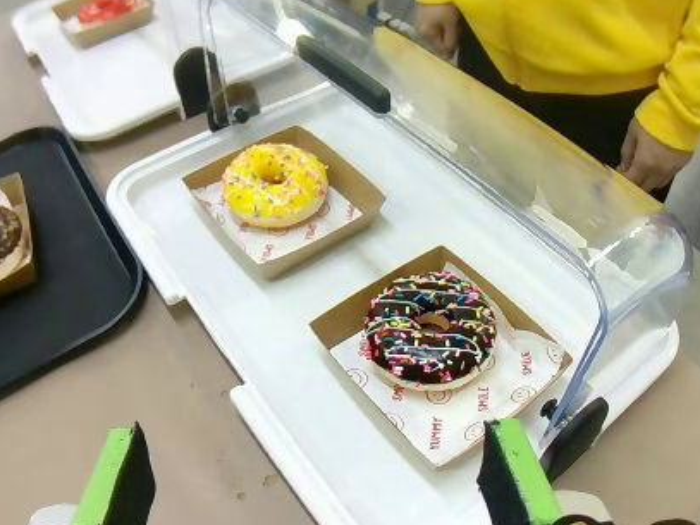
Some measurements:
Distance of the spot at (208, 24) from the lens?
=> 53.0 centimetres.
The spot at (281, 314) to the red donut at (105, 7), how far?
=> 61.3 centimetres.
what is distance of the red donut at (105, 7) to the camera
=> 82.8 centimetres.
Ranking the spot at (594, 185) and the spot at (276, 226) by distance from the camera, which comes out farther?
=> The spot at (276, 226).
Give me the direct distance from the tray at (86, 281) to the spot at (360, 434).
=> 29.3 centimetres.
